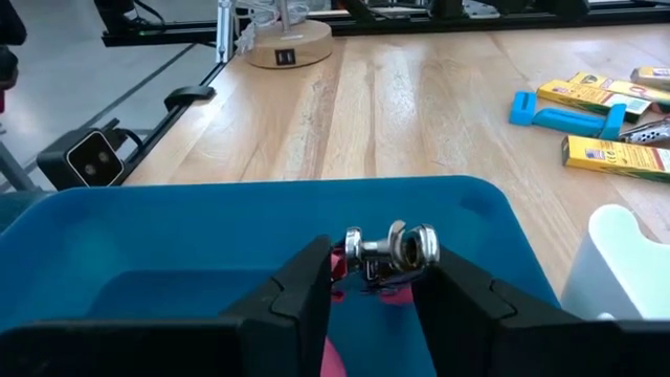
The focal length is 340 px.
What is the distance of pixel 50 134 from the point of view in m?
2.09

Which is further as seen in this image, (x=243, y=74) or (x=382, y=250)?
(x=243, y=74)

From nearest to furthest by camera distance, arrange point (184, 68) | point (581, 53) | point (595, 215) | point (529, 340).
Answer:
point (529, 340)
point (595, 215)
point (581, 53)
point (184, 68)

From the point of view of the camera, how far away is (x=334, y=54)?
1.738 feet

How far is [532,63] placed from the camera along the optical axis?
457 millimetres

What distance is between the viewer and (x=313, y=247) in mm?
93

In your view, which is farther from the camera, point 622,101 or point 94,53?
point 94,53

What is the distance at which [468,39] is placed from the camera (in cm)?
54.6

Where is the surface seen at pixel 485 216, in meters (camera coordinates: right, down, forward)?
(0.081, 0.014, 0.184)

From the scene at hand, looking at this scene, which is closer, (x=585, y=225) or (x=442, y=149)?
(x=585, y=225)

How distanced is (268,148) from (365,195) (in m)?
0.17

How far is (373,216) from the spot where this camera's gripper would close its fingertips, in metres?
0.09

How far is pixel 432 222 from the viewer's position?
19.7 centimetres

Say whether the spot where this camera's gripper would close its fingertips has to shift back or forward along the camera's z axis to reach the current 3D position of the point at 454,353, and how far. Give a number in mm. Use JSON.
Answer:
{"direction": "back", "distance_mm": 36}

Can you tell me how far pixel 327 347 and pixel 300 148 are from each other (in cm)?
21.3

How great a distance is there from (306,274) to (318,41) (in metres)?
0.48

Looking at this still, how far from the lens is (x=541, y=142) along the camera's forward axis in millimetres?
315

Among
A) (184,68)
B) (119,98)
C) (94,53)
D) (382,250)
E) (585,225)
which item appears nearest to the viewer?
(382,250)

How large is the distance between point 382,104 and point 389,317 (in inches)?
10.46

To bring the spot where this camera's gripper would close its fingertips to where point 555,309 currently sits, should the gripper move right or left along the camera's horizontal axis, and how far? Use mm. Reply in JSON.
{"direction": "right", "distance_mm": 29}

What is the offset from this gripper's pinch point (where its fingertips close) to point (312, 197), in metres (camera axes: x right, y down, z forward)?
(-0.024, -0.015, 0.085)

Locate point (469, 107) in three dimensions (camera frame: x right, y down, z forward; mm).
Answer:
(148, -93, 375)

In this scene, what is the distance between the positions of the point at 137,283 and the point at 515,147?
32.7 cm

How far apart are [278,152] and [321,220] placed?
0.480 ft

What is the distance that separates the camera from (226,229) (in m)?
0.21

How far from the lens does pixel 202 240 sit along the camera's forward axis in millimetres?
217

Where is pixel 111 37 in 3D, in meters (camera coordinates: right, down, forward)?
(-0.420, -0.287, 0.624)
